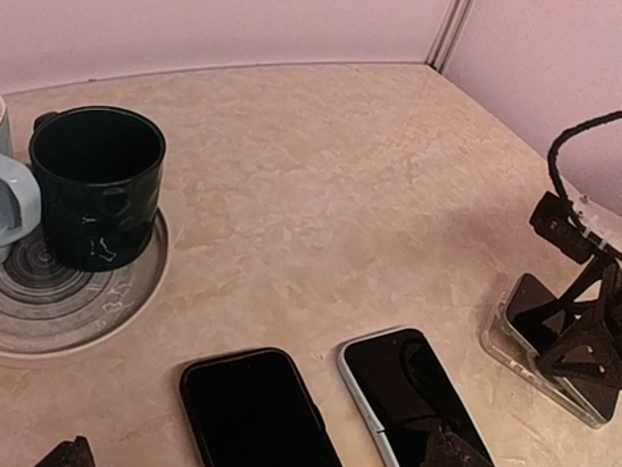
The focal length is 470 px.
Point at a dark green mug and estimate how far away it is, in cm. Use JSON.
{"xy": [96, 157], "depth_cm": 32.8}
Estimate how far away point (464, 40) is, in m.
0.79
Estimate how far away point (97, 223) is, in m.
0.28
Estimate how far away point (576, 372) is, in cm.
28.6
